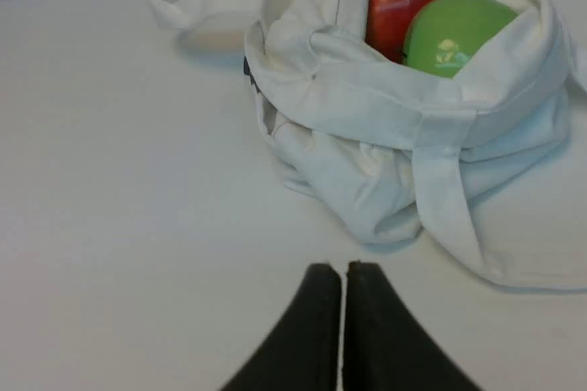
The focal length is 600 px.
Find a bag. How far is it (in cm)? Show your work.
Pixel: (397, 139)
Endpoints: (384, 242), (556, 11)
Size in the image = √((556 - 384)² + (242 - 11)²) = 288 px
Actual size ≈ 14.3 cm
Distance = focal length × actual size / size in the image = 600 × 14.3 / 288 = 29.8 cm
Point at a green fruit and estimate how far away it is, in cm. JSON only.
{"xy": [462, 18], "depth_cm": 30.9}
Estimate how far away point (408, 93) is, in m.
0.28
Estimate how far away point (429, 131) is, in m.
0.28
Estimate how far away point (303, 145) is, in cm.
29.7
